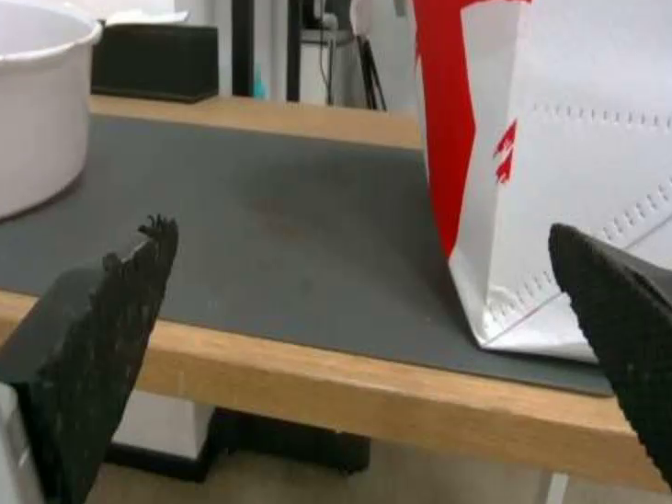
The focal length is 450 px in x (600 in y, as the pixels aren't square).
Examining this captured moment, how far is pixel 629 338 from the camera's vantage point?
0.094m

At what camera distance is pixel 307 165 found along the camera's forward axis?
1.699ft

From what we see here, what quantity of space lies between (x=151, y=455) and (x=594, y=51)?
1.347 metres

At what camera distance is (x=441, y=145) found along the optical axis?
262 mm

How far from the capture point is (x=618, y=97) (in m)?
0.212

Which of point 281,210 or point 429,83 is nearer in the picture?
point 429,83

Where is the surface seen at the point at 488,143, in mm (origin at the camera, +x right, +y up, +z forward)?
(80, 43, 234)

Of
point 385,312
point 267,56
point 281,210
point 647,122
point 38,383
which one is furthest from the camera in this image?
point 267,56

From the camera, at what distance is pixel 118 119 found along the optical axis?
0.624 metres

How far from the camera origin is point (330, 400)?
0.810ft

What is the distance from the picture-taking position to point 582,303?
10.9 centimetres

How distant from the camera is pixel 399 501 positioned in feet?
4.140

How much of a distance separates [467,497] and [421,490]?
130 mm

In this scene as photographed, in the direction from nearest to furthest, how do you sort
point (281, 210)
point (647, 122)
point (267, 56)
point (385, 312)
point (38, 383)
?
1. point (38, 383)
2. point (647, 122)
3. point (385, 312)
4. point (281, 210)
5. point (267, 56)

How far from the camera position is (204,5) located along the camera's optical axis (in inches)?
37.91

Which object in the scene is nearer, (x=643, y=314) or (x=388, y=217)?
(x=643, y=314)

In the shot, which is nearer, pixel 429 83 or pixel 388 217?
pixel 429 83

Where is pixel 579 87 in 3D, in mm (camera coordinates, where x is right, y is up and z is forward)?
(118, 60, 215)

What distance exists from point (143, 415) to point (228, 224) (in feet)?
3.477

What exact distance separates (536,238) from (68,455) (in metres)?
0.223

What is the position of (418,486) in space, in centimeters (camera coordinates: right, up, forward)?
(23.9, -50.7, 130.1)

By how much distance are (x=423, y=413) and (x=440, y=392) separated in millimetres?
13

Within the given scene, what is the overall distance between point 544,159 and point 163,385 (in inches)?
9.05
